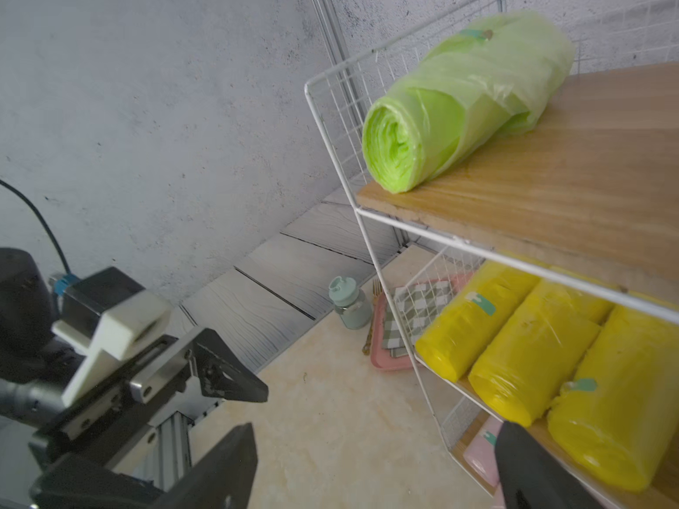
Input: Compared with the spot now at the image centre, does the green roll at (479, 88) slip out of the picture later or earlier when the camera turns right?
Output: later
Input: Is the claim 'the small teal label at (473, 296) is not on the right side of the photo' correct?
Output: no
Input: If the camera focused exactly on the green roll at (479, 88), would the small teal label at (473, 296) be blurred because it lies in front of the focus or behind the focus?
Output: behind the focus
